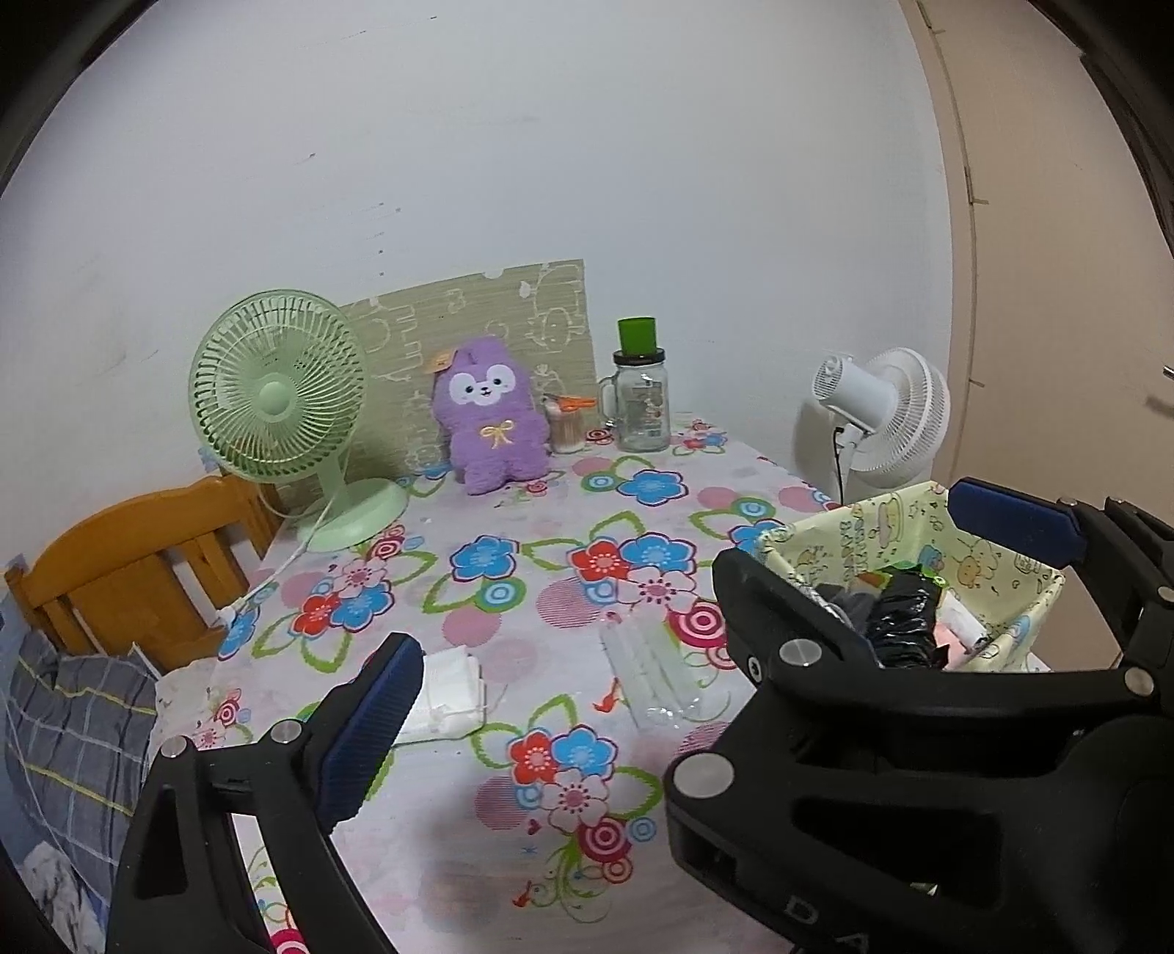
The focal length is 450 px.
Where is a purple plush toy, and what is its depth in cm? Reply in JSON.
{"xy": [493, 418], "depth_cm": 57.2}
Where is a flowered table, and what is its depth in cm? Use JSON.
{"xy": [513, 579], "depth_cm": 42.5}
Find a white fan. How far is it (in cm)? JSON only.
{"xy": [888, 410], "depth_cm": 70.4}
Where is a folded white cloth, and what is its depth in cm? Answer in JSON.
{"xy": [447, 690], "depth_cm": 27.9}
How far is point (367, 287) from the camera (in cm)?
54.0
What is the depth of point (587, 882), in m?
0.18
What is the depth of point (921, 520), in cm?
31.1
